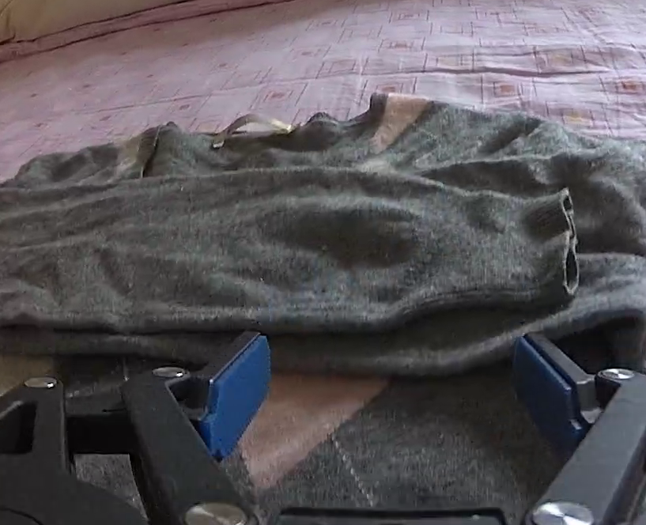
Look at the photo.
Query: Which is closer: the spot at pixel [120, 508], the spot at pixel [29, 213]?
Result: For the spot at pixel [120, 508] versus the spot at pixel [29, 213], closer to the camera is the spot at pixel [120, 508].
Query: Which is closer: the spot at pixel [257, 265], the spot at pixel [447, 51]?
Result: For the spot at pixel [257, 265] versus the spot at pixel [447, 51], closer to the camera is the spot at pixel [257, 265].
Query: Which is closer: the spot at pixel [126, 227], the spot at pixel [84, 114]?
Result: For the spot at pixel [126, 227] versus the spot at pixel [84, 114], closer to the camera is the spot at pixel [126, 227].
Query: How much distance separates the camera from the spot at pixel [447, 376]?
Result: Seen from the camera, the spot at pixel [447, 376] lies at a depth of 190 millimetres.
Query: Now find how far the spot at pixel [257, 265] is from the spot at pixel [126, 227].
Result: The direct distance between the spot at pixel [126, 227] and the spot at pixel [257, 265] works out to 87 millimetres.
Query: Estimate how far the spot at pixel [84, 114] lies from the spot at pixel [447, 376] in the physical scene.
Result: A straight line from the spot at pixel [447, 376] to the spot at pixel [84, 114] would be 415 millimetres long.
